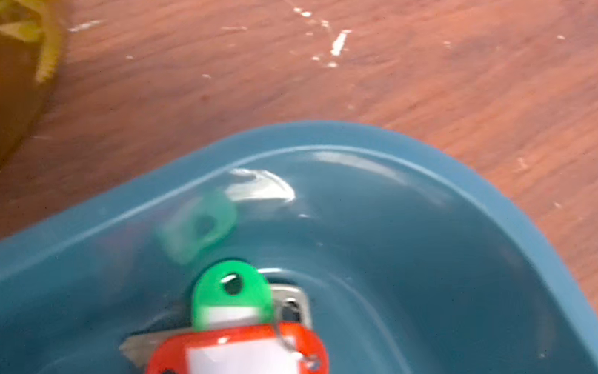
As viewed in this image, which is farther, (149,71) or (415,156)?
(149,71)

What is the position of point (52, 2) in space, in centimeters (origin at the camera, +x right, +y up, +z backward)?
(-6.7, 4.7, -12.7)

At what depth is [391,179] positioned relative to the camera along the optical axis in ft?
0.352

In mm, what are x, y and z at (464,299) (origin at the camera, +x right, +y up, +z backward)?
(38, -24, -123)

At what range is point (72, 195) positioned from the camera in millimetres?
138

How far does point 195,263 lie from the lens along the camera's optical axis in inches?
4.97

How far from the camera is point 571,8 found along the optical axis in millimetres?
202

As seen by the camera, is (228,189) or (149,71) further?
(149,71)

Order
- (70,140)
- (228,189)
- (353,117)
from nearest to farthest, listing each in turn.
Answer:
(228,189) → (70,140) → (353,117)

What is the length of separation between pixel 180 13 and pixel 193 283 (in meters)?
0.083

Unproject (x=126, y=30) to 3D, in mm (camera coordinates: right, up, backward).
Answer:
(-56, 47, -154)

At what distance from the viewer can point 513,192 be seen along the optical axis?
0.578 ft

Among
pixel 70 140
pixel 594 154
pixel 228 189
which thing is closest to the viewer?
pixel 228 189

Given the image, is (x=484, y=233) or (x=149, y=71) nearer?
(x=484, y=233)

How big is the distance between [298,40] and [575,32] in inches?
4.24

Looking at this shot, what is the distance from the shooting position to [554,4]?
200 millimetres

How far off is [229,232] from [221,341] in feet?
0.085

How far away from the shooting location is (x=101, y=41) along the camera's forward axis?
0.151 meters

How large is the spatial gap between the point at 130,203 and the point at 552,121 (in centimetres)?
15.7

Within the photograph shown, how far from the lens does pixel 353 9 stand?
0.177 meters

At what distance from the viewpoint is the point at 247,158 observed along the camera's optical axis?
0.093 meters

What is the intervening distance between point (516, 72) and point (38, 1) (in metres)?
0.159
